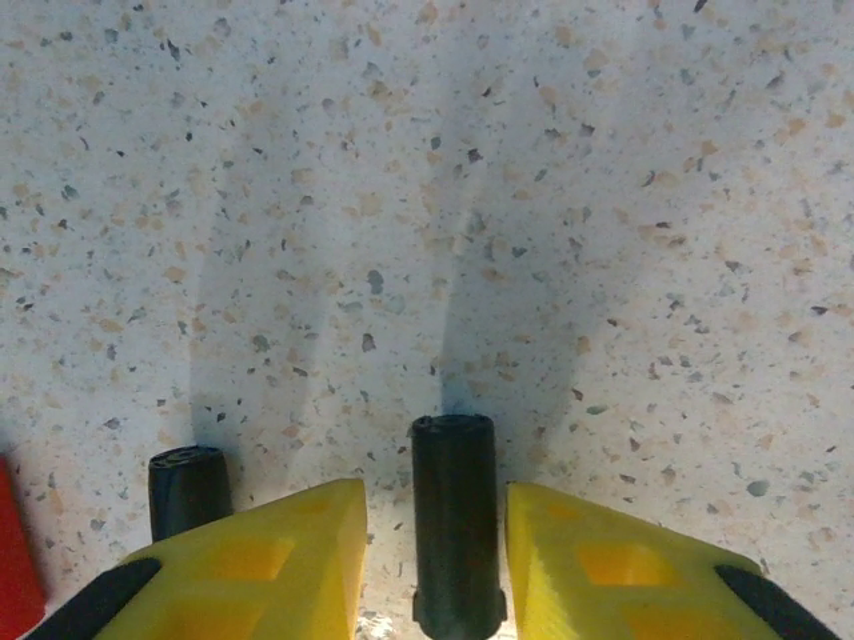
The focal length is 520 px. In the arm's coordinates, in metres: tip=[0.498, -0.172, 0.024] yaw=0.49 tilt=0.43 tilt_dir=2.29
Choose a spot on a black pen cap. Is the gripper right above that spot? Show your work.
Black pen cap: pixel (454, 468)
Where the gripper would land: (434, 510)
Offset right in the image: about 0.004 m
Offset up in the image: about 0.009 m
Image right, in the arm's axes = (cos(yaw), sin(yaw)) = (cos(0.49), sin(0.49)) = (0.882, 0.471)
Image up, in the arm's axes = (-sin(yaw), cos(yaw)) = (-0.471, 0.882)
Move = offset right * image right + offset up * image up = 0.004 * (0.882, 0.471) + 0.009 * (-0.471, 0.882) = (-0.001, 0.010) m
Target = tip + move = (0.498, -0.172) + (-0.001, 0.010) = (0.497, -0.162) m
Distance to move = sqrt((-0.001)^2 + 0.010^2) = 0.010 m
Lined up (within 0.02 m)? 0.010 < 0.02, so yes
